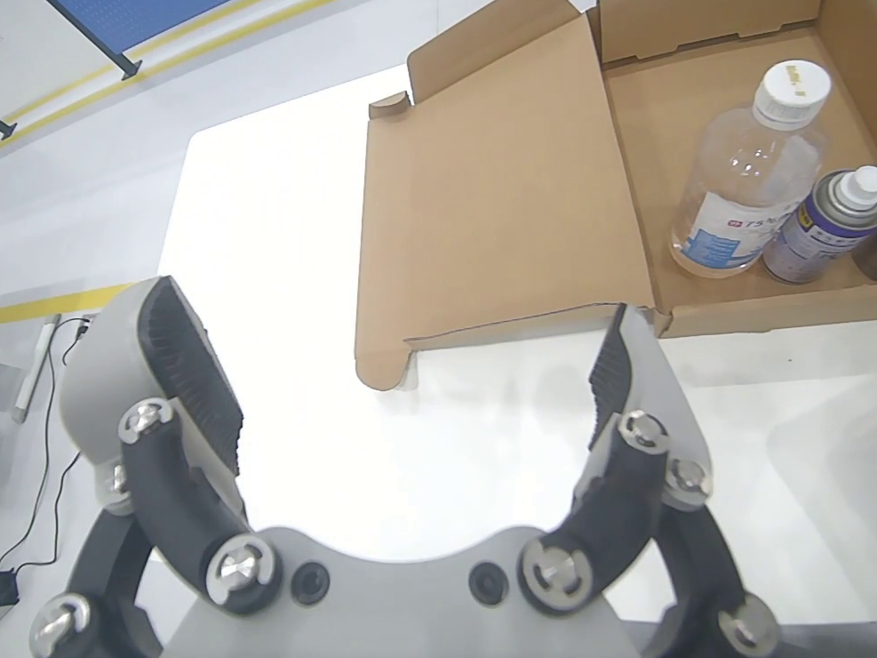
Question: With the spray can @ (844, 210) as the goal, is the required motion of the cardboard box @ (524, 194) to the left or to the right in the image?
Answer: Right

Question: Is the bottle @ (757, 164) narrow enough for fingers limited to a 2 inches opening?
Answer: Nope

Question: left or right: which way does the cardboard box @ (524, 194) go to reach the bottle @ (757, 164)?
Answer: Right

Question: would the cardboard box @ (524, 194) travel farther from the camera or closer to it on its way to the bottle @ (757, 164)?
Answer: Closer

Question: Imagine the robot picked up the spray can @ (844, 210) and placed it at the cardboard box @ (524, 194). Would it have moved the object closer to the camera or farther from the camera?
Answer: Farther

